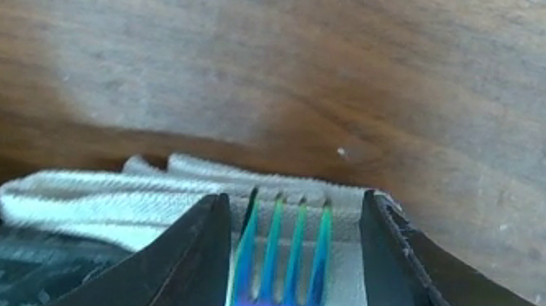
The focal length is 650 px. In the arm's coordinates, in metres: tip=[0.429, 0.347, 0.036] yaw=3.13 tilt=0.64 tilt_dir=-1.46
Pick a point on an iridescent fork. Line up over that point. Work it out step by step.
Iridescent fork: at (291, 293)
Where the gripper would land: (299, 190)
Gap right in the image ~ -0.002 m
Gap up in the image ~ -0.023 m
Image right, in the arm's axes = (cos(yaw), sin(yaw)) = (cos(3.13), sin(3.13)) = (-1.000, 0.012)
Image up, in the arm's axes = (-sin(yaw), cos(yaw)) = (-0.012, -1.000)
Move = gap right * image right + gap up * image up = -0.002 * (-1.000, 0.012) + (-0.023) * (-0.012, -1.000) = (0.002, 0.023) m
New position = tip + move = (0.429, 0.347) + (0.002, 0.023) = (0.431, 0.370) m
Length of the move = sqrt(0.002**2 + 0.023**2) = 0.023 m
Lined up to begin with (within 0.02 m)? 0.023 >= 0.02, so no
